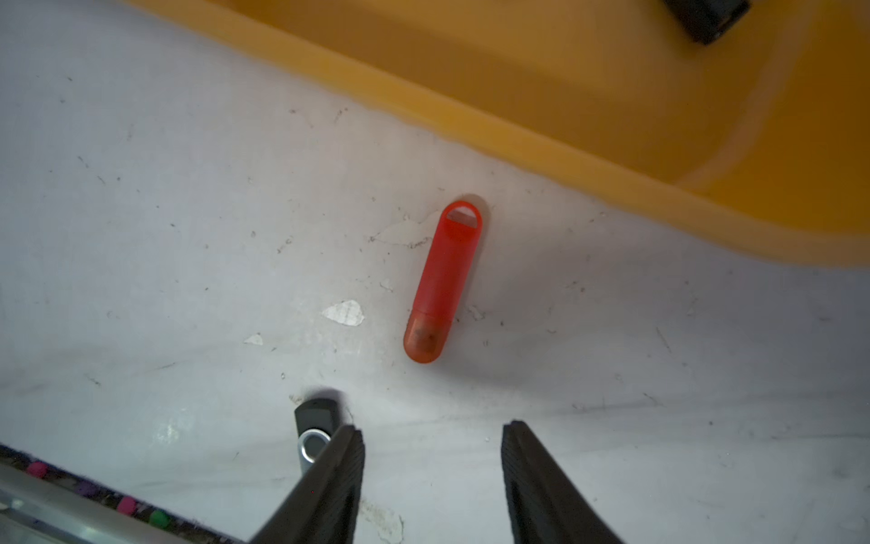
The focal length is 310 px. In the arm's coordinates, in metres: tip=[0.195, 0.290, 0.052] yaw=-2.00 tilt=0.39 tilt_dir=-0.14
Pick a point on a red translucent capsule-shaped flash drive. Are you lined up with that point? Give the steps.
Red translucent capsule-shaped flash drive: at (442, 282)
Going straight down, the gripper lands at: (442, 381)
Error right in the picture ≈ 0.000 m
Error up in the picture ≈ 0.043 m
Picture right, in the arm's axes = (cos(yaw), sin(yaw)) = (cos(-2.00), sin(-2.00)) = (-0.416, -0.909)
Picture up, in the arm's axes = (-sin(yaw), cos(yaw)) = (0.909, -0.416)
Move = error right · picture right + error up · picture up = 0.000 · (-0.416, -0.909) + 0.043 · (0.909, -0.416) = (0.039, -0.018) m
New position = tip + move = (0.195, 0.290) + (0.039, -0.018) = (0.234, 0.272) m
Length of the move = √(0.039² + (-0.018)²) = 0.043 m
Lined up (within 0.02 m)? 0.043 ≥ 0.02, so no
